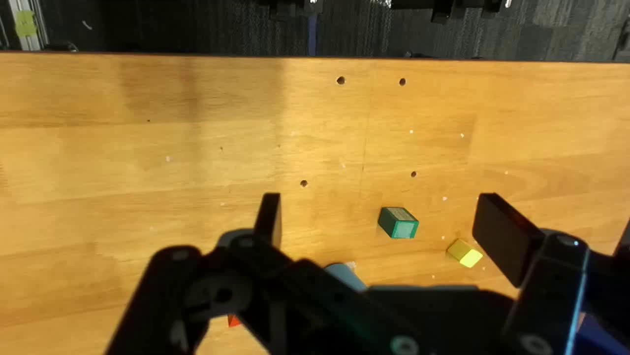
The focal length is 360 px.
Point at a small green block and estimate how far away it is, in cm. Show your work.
Pixel: (399, 223)
Opposite edges: (378, 222), (418, 222)
Apparent size = 418 - 378 = 40 px
Physical size: about 5.7 cm
Depth = focal length * physical size / apparent size = 360 * 5.7 / 40 = 51.3 cm
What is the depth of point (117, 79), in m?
0.350
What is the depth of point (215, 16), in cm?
111.3
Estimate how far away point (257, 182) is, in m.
0.431
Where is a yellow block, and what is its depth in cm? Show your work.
Pixel: (462, 252)
Opposite edges: (452, 244), (476, 262)
Apparent size = sqrt((476 - 452)^2 + (262 - 244)^2) = 30 px
Physical size: about 4.7 cm
Depth = focal length * physical size / apparent size = 360 * 4.7 / 30 = 56.4 cm
